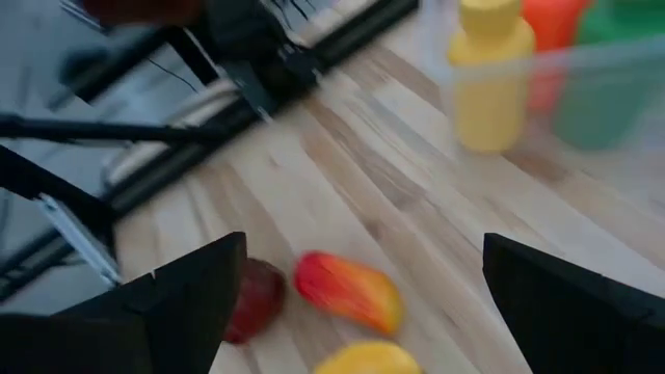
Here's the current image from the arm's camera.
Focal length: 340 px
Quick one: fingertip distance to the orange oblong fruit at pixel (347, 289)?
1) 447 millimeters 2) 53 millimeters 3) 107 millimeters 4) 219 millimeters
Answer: 4
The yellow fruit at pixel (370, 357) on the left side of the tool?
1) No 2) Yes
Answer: 1
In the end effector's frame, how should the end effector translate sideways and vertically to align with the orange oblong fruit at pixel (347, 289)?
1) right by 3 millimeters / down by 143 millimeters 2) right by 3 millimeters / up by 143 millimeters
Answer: 1
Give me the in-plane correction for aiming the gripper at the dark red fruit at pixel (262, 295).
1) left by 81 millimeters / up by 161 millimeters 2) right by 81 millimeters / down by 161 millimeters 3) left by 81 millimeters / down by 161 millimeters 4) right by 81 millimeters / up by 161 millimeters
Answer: 3
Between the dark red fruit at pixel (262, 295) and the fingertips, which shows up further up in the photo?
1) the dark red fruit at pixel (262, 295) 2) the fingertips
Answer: 2
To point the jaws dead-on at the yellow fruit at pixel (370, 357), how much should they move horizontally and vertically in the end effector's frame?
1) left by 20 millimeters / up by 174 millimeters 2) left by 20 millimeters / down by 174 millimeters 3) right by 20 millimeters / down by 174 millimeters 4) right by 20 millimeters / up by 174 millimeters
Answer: 3
